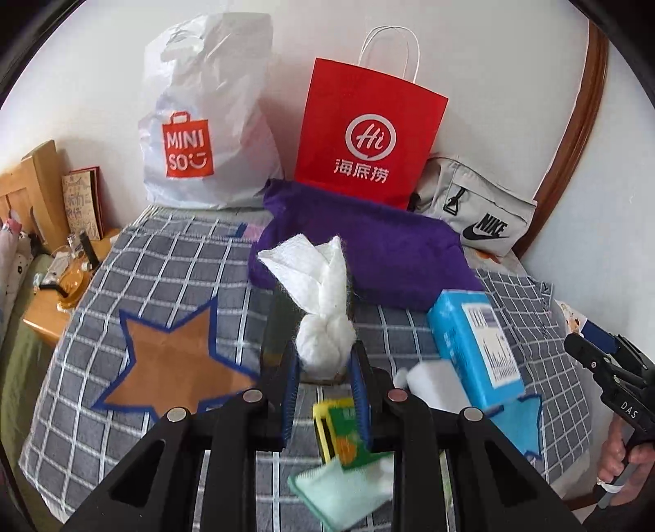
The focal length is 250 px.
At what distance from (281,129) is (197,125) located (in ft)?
0.740

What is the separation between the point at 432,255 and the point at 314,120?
0.997ft

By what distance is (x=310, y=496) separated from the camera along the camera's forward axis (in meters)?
0.145

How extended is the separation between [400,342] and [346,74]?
1.284ft

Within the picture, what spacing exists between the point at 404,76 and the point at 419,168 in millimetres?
210

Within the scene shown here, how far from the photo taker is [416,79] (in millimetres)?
358

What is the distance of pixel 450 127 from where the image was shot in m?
0.433

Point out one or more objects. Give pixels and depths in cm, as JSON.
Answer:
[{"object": "checked bedspread", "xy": [164, 262], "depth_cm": 29.5}, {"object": "brown star", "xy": [172, 360], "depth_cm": 21.6}, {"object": "mint cloth", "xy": [336, 491], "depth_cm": 14.7}, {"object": "green packet", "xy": [344, 434], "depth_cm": 16.4}, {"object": "white knotted cloth", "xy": [324, 327], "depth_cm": 11.5}, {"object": "white plastic bag", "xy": [205, 123], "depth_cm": 25.0}]

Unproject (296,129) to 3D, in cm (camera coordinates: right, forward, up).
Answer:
(-5.5, 43.5, 31.0)

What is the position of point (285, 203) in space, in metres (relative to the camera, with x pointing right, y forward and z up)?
(-0.060, 0.382, 0.128)

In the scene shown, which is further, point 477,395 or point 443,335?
point 443,335

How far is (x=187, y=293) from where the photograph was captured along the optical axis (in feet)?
0.901

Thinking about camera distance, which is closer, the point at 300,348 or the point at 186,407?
the point at 300,348

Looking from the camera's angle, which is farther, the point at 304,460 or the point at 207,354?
the point at 207,354

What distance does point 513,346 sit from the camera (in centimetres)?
32.2

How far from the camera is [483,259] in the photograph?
49.0 centimetres

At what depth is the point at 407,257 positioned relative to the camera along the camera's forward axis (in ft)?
1.329

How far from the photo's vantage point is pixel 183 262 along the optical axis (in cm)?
30.4
